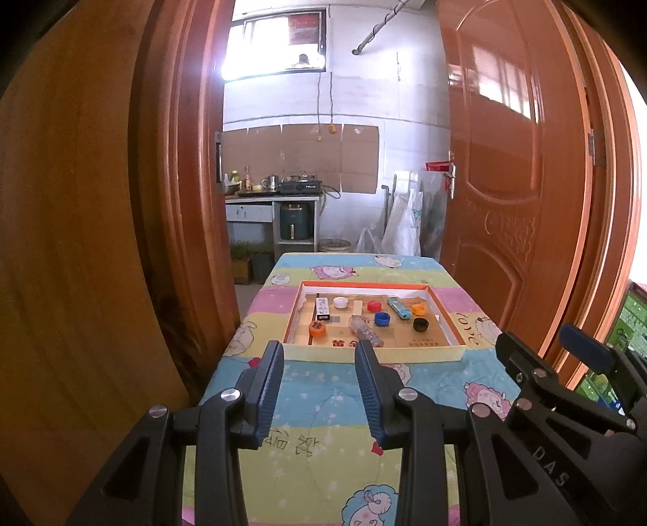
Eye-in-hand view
[INFO] distance from camera to the spot at pixel (502, 138): 23.7 in.
[INFO] the spot at pixel (307, 162) z distance from camera: 82.9 in.
[INFO] proximity winner the spot at pixel (497, 266) vs the spot at pixel (239, 271): The spot at pixel (497, 266).
[INFO] viewer distance to the spot at pixel (502, 261): 28.4 in.
[INFO] depth order the spot at pixel (326, 401) vs the spot at pixel (255, 159) - farther: The spot at pixel (255, 159).
[INFO] measured distance the spot at pixel (239, 271) to the spot at pixel (255, 159): 42.8 in.
